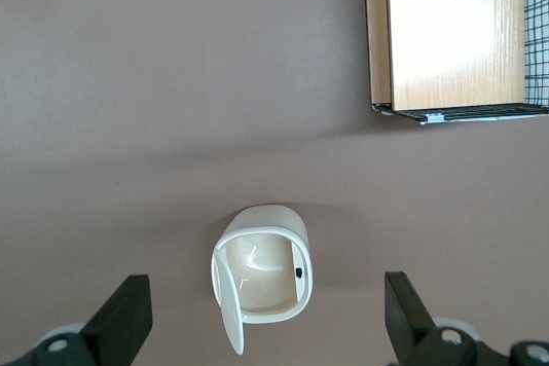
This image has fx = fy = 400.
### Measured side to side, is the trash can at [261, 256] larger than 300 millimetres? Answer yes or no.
no

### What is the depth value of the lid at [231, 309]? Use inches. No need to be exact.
Somewhere near 19 inches.

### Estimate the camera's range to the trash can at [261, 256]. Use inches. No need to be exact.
It's about 21 inches away.

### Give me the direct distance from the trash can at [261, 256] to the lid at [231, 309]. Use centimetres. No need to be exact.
Estimated: 7 centimetres.

